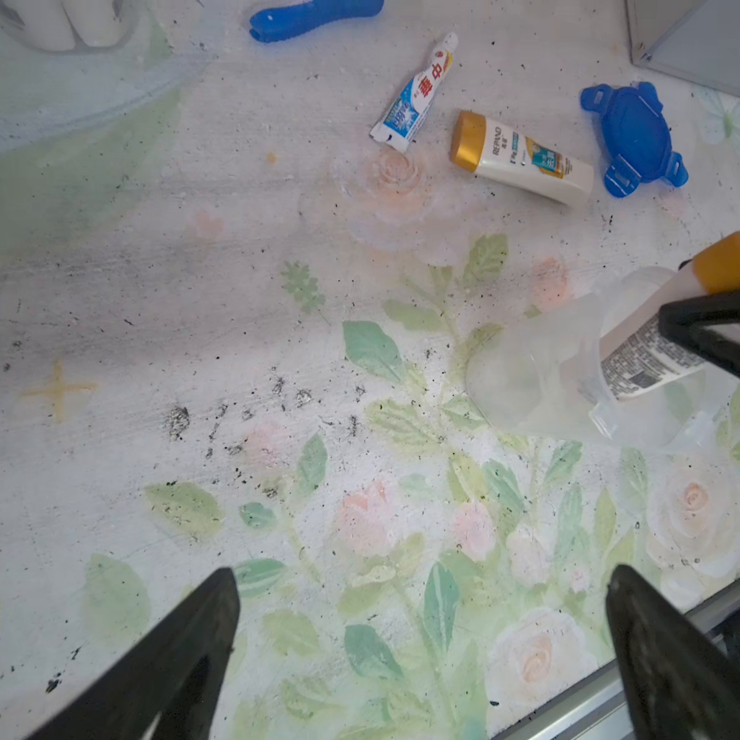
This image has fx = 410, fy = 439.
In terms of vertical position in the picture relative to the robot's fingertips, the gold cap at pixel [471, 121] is further up.
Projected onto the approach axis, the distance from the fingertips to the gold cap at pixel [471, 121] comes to 29.2 centimeters.
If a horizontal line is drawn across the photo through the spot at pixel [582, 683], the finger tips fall above it.
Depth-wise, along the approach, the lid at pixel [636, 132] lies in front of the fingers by 37.8 centimeters.
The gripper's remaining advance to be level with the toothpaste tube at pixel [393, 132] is 27.8 centimeters.
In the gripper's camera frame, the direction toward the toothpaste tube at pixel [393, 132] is up.
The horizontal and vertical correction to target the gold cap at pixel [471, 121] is 3.3 centimeters to the right and 9.6 centimeters up.
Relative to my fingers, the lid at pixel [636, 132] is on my right.
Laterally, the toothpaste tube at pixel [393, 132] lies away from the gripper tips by 2.5 centimeters to the left.
